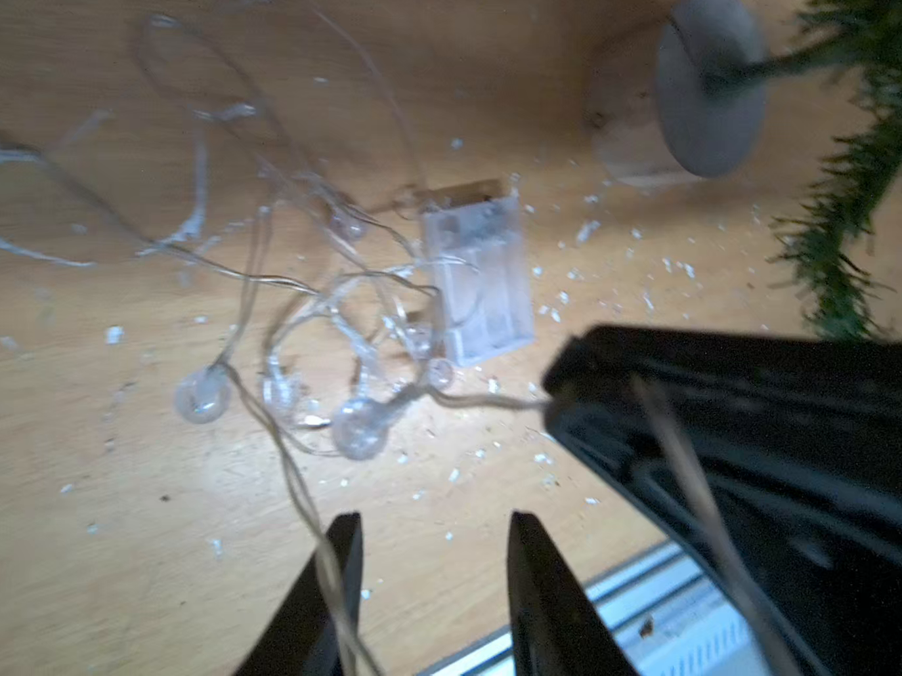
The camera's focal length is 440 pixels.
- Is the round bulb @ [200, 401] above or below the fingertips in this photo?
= above
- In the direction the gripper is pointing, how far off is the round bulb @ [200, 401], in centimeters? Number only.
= 9.3
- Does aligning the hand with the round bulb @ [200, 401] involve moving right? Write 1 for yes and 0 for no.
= 0
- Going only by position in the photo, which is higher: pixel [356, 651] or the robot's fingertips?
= the robot's fingertips
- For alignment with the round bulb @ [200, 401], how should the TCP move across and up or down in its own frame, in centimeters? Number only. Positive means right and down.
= -10.2, 4.4
